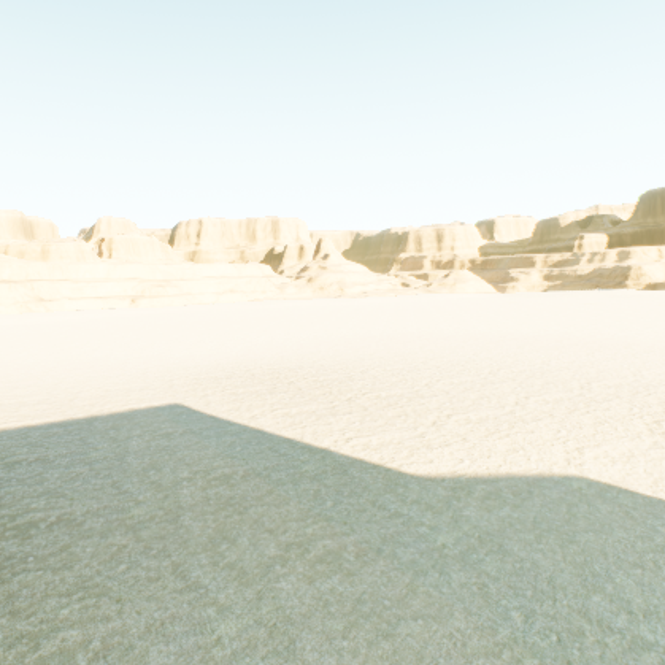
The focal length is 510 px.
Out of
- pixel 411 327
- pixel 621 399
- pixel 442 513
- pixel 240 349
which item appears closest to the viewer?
pixel 442 513

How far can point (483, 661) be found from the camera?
5.73 m

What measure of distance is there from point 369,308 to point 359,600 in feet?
209

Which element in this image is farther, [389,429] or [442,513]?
[389,429]

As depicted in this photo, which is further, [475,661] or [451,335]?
[451,335]

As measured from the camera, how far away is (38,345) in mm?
34592

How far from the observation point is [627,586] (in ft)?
23.5

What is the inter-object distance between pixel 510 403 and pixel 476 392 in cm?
170

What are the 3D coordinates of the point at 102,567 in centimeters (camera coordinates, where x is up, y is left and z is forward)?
(-340, 335, 720)

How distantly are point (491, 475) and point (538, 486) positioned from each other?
0.89 m

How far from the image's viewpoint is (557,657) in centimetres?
582

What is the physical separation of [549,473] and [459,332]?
27.3 metres

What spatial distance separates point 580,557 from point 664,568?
1001mm

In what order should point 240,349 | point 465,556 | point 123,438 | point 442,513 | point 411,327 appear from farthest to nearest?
1. point 411,327
2. point 240,349
3. point 123,438
4. point 442,513
5. point 465,556

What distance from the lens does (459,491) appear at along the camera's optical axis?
10.1 metres

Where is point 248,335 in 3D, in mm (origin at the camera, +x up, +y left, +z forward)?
(-246, 6558, 38346)

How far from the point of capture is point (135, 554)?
7556 mm

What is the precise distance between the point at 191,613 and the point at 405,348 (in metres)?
24.4

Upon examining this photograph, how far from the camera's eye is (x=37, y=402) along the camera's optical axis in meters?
17.3

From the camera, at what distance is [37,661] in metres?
5.39

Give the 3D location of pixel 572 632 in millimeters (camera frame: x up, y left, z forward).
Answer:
(-3369, -2650, 6232)

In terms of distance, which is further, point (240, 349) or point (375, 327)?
point (375, 327)

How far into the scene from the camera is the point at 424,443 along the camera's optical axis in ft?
42.2
